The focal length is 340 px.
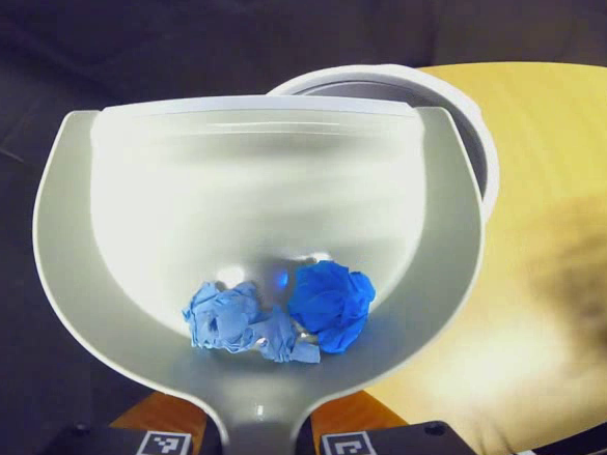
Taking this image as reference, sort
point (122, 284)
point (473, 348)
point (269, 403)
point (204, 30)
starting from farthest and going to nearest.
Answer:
point (204, 30) → point (473, 348) → point (122, 284) → point (269, 403)

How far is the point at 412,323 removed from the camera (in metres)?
0.128

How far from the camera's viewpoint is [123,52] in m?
0.395

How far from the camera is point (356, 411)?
0.096 meters

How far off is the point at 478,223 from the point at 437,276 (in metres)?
0.033

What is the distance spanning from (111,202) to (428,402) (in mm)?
257

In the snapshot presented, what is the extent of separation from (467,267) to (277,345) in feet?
0.290

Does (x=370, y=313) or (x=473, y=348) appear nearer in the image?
(x=370, y=313)

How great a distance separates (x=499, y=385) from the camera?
19.2cm

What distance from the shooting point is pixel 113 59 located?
403mm

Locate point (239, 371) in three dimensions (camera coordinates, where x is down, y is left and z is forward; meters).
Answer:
(0.064, 0.024, 0.116)

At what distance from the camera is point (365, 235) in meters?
0.156

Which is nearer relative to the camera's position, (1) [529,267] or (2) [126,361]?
(2) [126,361]

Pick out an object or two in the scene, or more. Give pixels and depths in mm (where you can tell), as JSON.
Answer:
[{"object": "dustpan", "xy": [131, 280], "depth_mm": 138}, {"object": "desktop", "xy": [578, 175]}, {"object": "white garbage bin", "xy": [469, 135]}]

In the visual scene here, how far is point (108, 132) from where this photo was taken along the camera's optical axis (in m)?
0.142

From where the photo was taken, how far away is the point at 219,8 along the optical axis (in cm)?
35.1

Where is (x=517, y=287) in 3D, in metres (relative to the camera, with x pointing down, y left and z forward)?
(0.047, -0.163, 0.209)

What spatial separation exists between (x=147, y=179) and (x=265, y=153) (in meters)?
0.059
